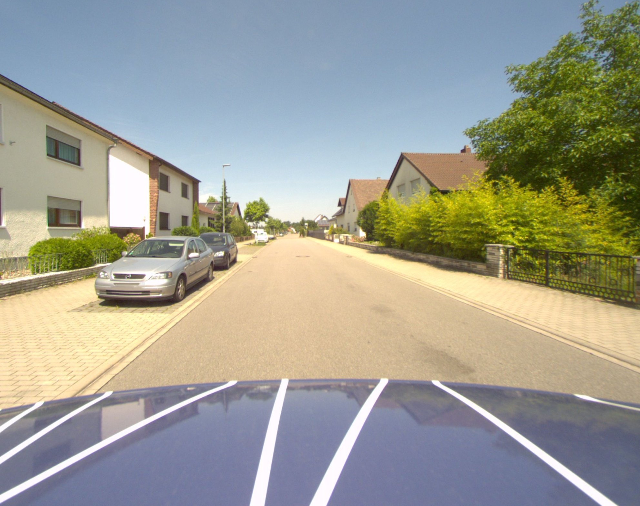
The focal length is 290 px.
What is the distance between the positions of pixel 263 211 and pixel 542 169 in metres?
23.8

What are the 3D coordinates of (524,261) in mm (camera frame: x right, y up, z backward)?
(5873, -209, -9444)

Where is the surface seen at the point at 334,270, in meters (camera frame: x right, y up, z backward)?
(0.51, -0.70, -12.72)

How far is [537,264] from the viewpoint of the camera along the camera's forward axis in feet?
32.4

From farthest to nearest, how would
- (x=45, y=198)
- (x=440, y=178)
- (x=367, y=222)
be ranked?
1. (x=367, y=222)
2. (x=440, y=178)
3. (x=45, y=198)

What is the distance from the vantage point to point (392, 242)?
18.7 meters

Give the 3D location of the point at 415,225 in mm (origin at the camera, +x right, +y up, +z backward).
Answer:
(4370, 1357, -14443)

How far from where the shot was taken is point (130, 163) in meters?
18.0

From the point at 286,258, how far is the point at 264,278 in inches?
284

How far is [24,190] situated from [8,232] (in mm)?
1630

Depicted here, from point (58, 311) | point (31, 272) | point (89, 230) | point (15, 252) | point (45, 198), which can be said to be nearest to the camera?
point (58, 311)

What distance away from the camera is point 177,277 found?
6.13 meters

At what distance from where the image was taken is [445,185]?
863 inches

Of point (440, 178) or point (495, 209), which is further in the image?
point (440, 178)

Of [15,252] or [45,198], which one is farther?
[45,198]

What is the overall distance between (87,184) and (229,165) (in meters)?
16.0

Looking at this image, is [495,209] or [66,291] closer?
[66,291]

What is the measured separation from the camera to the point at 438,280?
33.5 ft

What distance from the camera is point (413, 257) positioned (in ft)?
50.2

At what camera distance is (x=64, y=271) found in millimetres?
7667

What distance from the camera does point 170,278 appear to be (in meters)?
5.82

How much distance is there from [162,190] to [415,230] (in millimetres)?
17487

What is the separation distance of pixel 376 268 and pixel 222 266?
22.5 ft
